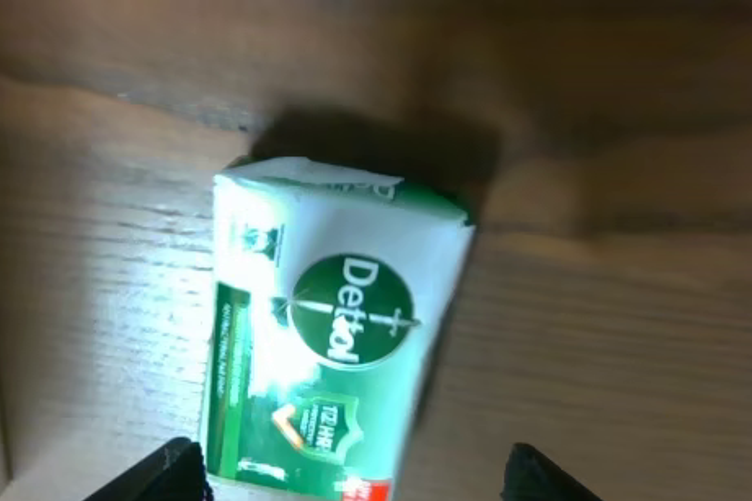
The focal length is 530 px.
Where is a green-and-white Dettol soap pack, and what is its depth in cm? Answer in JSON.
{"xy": [343, 239], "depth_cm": 11.1}
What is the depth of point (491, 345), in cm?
15.0
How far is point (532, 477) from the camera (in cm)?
8.0
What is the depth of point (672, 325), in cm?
14.4
